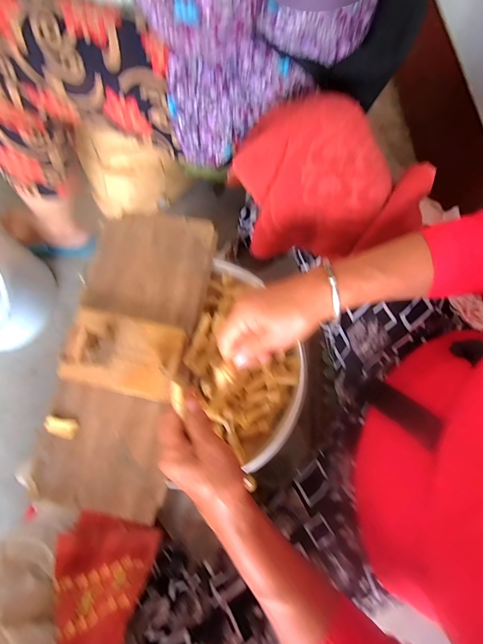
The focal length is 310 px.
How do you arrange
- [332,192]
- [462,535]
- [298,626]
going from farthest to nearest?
[332,192] → [298,626] → [462,535]

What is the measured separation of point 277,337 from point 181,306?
16.9 centimetres

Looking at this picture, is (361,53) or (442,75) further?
(442,75)

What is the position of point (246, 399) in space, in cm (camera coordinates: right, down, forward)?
(0.8, 10.8, 43.4)

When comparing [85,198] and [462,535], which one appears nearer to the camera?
[462,535]

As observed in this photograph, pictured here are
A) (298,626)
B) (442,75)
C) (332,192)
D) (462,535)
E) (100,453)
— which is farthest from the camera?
(442,75)

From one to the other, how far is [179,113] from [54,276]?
0.544m

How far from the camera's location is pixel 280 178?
366 millimetres

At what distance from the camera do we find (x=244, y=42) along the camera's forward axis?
37.1 cm

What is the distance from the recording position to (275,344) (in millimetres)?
308

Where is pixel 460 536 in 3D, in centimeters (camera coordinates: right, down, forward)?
(16.3, 16.0, 23.4)

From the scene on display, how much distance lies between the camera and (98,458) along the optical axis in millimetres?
389

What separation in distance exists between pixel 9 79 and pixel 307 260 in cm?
44.2

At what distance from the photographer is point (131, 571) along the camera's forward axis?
0.401 meters

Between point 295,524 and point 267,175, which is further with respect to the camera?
point 295,524

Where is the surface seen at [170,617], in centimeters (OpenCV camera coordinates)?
(-8.0, 33.2, 35.2)

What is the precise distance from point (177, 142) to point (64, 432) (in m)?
0.430

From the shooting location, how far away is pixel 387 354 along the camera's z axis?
0.409 metres

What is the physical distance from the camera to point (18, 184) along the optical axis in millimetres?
541

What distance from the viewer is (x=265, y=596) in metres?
0.275

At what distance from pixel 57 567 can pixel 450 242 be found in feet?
2.029

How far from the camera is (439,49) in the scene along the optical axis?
721mm

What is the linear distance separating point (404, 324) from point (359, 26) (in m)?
0.391
